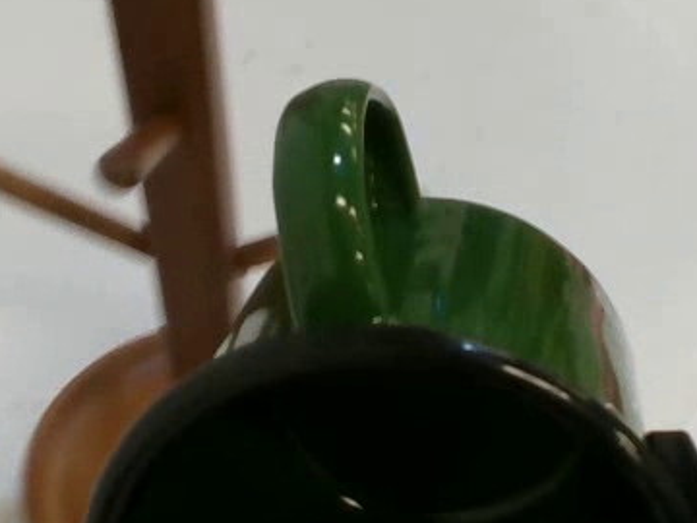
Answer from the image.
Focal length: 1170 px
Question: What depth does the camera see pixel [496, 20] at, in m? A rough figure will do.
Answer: ~0.69 meters

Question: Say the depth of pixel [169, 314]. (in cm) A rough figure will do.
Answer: ~36 centimeters

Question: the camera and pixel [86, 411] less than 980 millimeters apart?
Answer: yep

